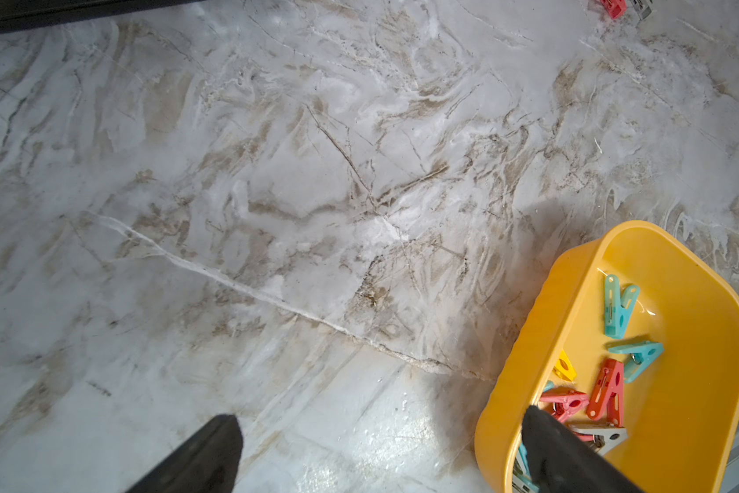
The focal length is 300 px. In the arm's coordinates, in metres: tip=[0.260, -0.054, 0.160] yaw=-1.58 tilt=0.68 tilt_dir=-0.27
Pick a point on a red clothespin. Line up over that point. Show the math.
Red clothespin: pixel (608, 393)
Spot straight below the gripper: (346, 361)
Offset right in the image ≈ 0.238 m
Offset up in the image ≈ -0.032 m
Image right, in the arm's axes = (cos(yaw), sin(yaw)) = (cos(-1.58), sin(-1.58)) = (-0.009, -1.000)
Image up, in the arm's axes = (-sin(yaw), cos(yaw)) = (1.000, -0.009)
Move = offset right × image right + offset up × image up = 0.238 × (-0.009, -1.000) + (-0.032) × (1.000, -0.009) = (-0.034, -0.238) m
Goal = tip + move = (0.260, -0.054) + (-0.034, -0.238) = (0.226, -0.292) m
Distance to move = √((-0.034)² + (-0.238)²) = 0.240 m
Lined up to begin with (within 0.02 m)? 0.240 ≥ 0.02, so no
